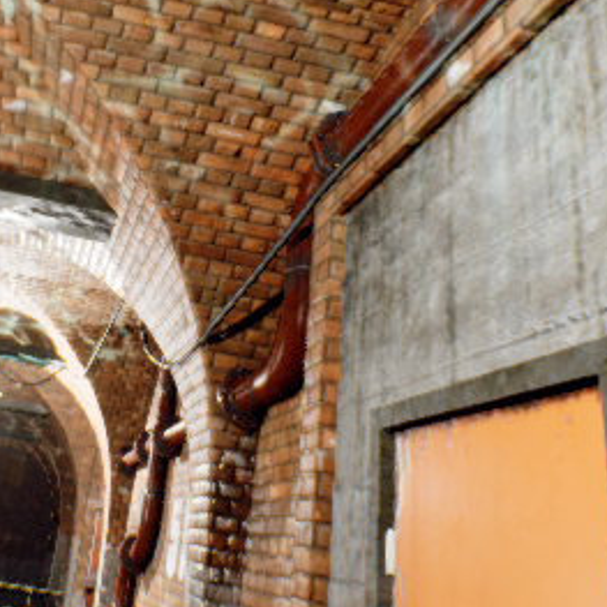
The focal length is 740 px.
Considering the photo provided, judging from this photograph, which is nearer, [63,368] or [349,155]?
[349,155]

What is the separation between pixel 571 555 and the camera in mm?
1954

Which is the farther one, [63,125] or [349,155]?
[63,125]

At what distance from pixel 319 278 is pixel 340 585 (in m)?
1.30

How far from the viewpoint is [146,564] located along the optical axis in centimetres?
726

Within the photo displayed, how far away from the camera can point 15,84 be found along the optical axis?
3.87 m

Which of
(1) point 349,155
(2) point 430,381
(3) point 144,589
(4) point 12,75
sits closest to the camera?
(2) point 430,381

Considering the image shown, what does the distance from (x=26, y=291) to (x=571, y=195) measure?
6790 mm

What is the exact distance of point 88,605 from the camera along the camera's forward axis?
1015 cm

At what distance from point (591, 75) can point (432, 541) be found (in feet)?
4.72

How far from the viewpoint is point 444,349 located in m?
2.57

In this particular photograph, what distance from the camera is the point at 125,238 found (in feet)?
16.1

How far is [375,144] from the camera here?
10.5 ft

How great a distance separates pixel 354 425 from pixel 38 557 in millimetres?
21609

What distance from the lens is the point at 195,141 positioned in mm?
4006

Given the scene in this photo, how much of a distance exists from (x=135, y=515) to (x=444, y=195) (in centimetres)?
687

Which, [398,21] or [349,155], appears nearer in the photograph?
[349,155]

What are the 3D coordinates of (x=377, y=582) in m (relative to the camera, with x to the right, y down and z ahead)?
(0.21, 0.91, 2.69)

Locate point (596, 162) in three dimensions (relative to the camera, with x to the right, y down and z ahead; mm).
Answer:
(704, -369, 2030)

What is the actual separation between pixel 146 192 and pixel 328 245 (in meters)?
1.27

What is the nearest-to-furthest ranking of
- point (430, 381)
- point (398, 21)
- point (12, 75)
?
1. point (430, 381)
2. point (398, 21)
3. point (12, 75)

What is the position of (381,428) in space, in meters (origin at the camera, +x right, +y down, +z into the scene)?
(0.24, 0.43, 2.84)

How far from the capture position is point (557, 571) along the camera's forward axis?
199 cm
